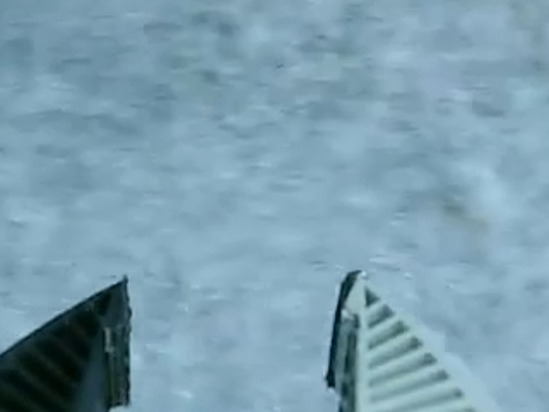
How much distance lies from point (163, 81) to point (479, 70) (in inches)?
2.57

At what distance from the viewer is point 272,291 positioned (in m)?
0.175

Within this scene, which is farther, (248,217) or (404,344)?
(248,217)

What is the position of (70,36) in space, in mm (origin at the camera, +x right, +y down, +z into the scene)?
(-43, -36, 159)

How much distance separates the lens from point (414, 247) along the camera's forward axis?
175 millimetres

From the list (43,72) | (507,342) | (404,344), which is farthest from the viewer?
(507,342)

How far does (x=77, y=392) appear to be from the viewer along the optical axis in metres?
0.103

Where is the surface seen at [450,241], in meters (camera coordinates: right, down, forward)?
(0.038, 0.008, 0.175)

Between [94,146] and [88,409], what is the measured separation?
0.240 feet

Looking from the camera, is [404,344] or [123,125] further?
[123,125]

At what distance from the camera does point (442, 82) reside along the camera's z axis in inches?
6.56

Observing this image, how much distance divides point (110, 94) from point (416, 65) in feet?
0.211

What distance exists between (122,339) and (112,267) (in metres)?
0.055

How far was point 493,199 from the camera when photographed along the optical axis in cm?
17.4

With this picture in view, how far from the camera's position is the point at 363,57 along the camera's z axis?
16.4 centimetres

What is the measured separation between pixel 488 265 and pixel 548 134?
0.031m

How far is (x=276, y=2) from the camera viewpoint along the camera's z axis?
0.524ft

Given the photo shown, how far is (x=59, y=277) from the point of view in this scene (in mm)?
171

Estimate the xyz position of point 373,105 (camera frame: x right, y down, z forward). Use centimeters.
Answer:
(2.1, -2.1, 16.7)

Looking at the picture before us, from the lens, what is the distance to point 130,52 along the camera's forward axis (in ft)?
0.526

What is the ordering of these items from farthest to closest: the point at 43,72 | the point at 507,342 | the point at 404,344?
the point at 507,342 > the point at 43,72 > the point at 404,344

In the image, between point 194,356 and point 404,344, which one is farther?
point 194,356

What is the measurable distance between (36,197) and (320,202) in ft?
0.206
